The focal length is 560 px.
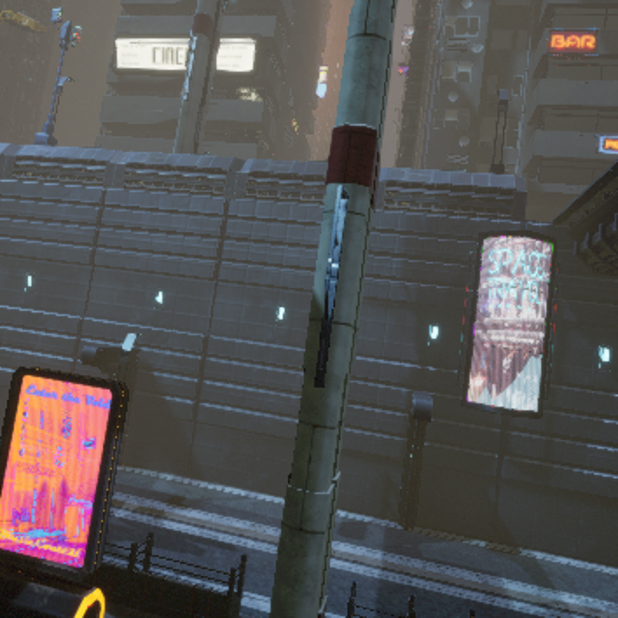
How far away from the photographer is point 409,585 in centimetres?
1601

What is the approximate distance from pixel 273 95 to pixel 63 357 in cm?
2383

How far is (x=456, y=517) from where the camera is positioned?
70.8ft

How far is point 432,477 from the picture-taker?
21.8 meters

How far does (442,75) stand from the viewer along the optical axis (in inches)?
1344

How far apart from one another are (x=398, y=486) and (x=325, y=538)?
493 inches

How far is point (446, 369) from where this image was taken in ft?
73.0

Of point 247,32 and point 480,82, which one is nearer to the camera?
point 480,82

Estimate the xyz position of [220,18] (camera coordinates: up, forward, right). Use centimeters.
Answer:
(1599, 2951, -488)

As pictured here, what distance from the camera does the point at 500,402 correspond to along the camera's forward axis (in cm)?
2166

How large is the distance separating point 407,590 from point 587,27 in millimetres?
31418

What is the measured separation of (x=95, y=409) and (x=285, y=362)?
348 inches

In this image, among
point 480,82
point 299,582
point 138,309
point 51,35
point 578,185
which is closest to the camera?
point 299,582

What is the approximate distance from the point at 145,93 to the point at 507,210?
2848cm

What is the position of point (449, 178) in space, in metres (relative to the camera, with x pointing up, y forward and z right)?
(5.43, 23.13, 5.72)

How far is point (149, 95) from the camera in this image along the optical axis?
3925cm

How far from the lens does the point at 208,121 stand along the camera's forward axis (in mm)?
37103

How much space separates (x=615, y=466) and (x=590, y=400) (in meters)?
2.36

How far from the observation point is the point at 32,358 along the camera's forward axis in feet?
81.2

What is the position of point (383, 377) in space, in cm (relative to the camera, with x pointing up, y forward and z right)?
(-261, 2221, 283)

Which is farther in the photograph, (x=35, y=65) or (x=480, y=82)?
(x=35, y=65)

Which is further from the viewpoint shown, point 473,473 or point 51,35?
point 51,35

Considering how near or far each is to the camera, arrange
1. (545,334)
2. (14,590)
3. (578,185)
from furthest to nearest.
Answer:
(578,185) > (545,334) > (14,590)
